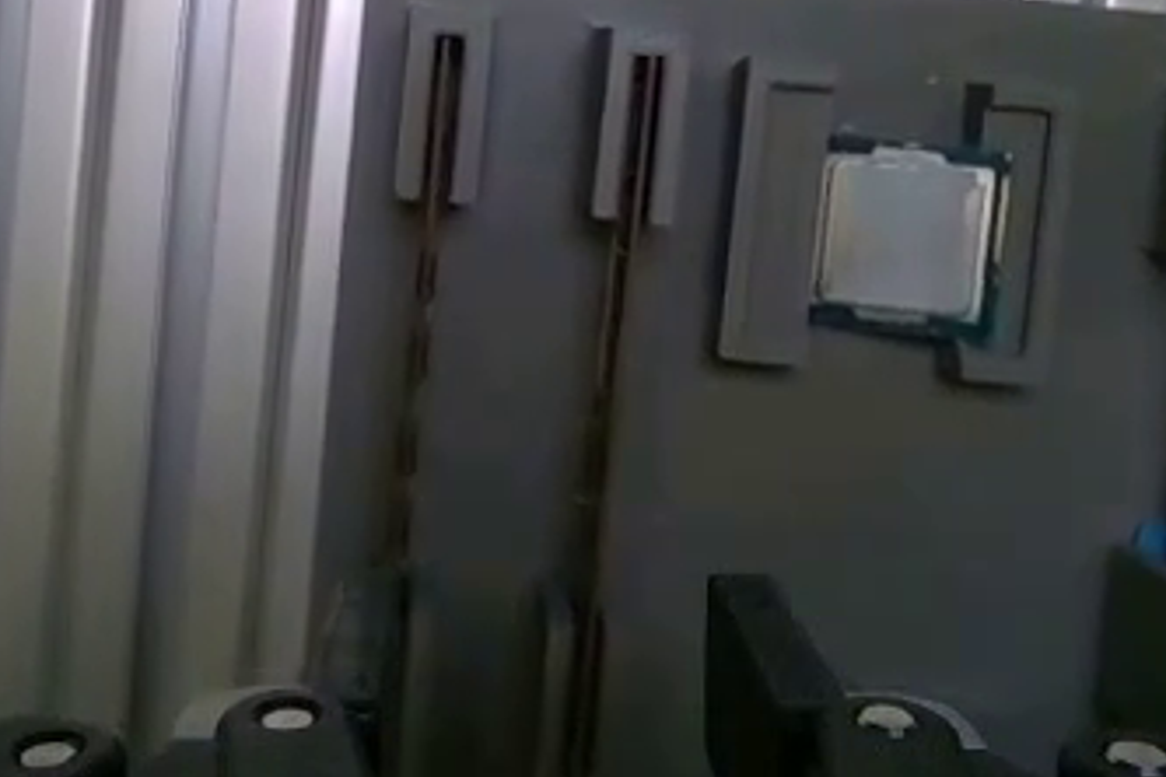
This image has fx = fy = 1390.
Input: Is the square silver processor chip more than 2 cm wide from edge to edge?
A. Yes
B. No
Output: A. Yes
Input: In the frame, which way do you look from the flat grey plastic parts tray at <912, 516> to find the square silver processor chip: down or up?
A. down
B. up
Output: B. up
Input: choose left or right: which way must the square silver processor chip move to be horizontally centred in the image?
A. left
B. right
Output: A. left
